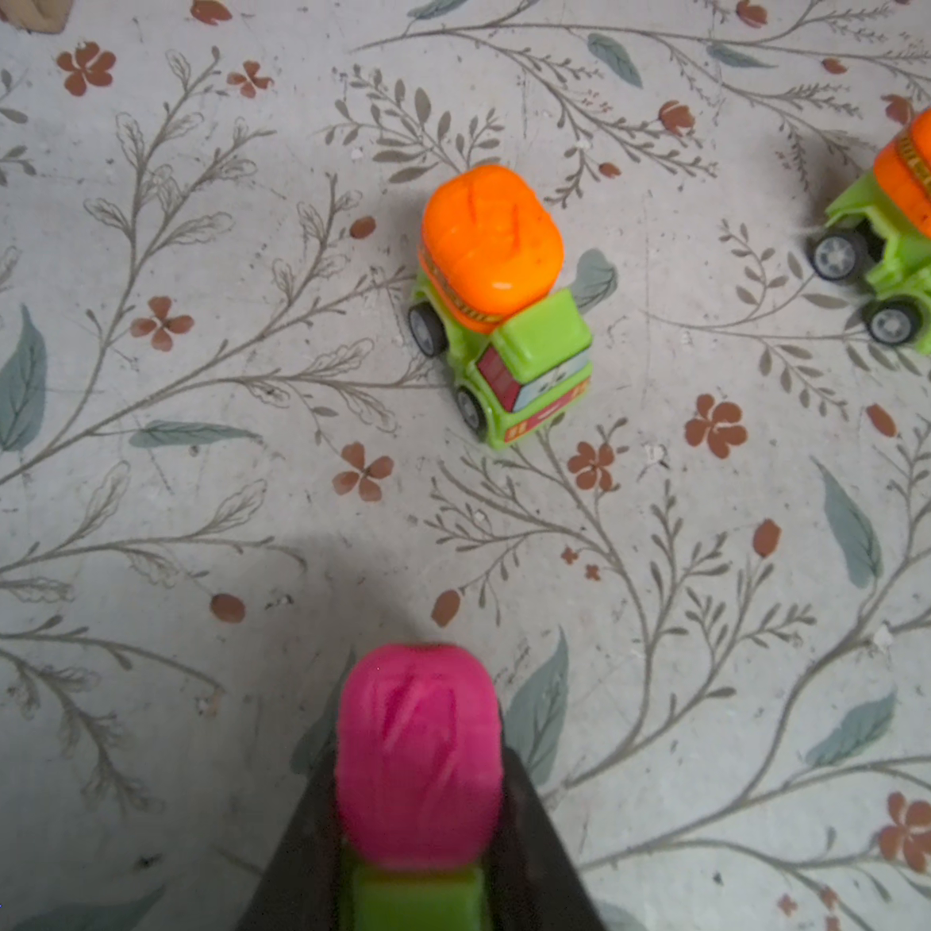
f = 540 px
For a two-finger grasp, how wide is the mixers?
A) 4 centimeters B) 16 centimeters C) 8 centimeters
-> A
